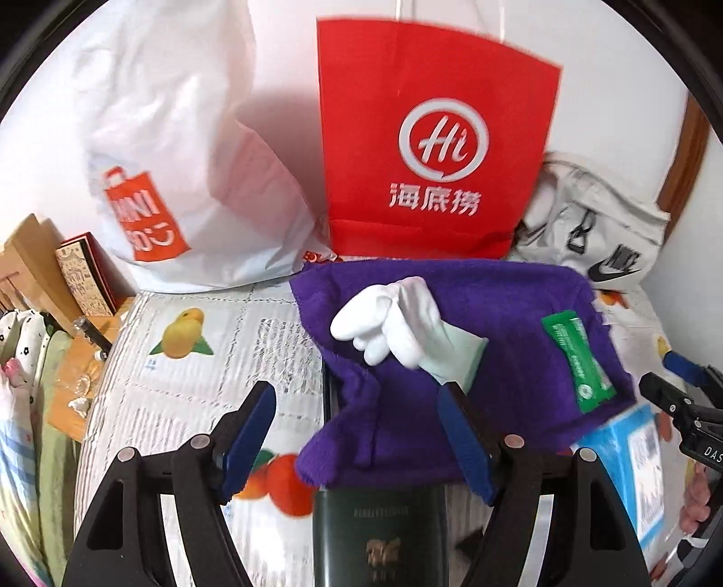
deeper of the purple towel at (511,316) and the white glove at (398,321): The purple towel.
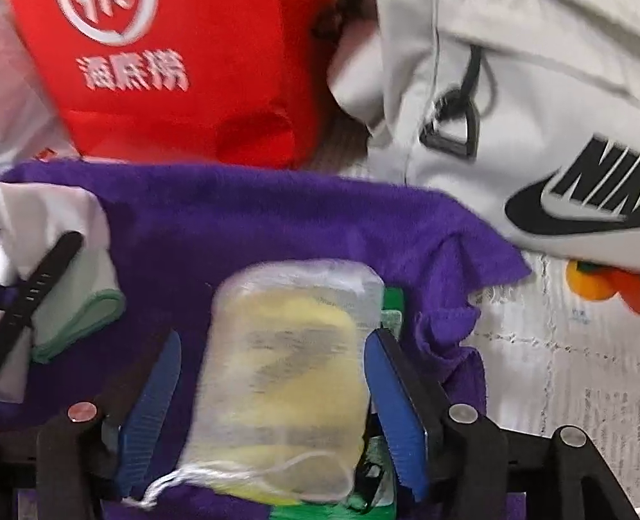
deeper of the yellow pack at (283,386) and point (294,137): Point (294,137).
